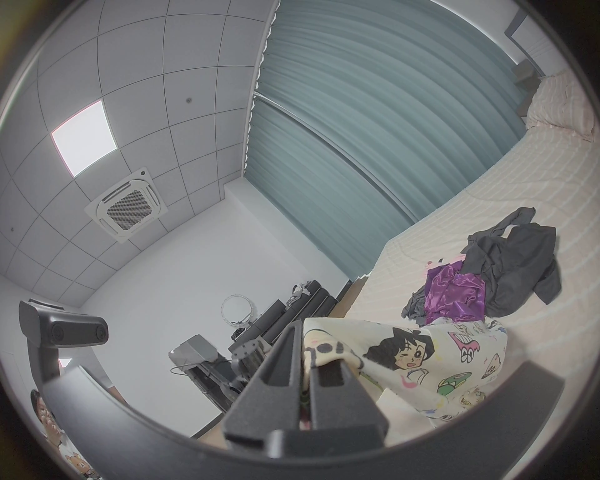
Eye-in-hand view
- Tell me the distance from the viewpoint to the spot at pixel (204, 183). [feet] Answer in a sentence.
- The spot at pixel (204, 183) lies at roughly 7.9 ft from the camera.
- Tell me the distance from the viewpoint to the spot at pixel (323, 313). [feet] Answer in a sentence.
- The spot at pixel (323, 313) lies at roughly 7.7 ft from the camera.
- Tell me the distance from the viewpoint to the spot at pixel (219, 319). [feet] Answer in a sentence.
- The spot at pixel (219, 319) lies at roughly 7.1 ft from the camera.
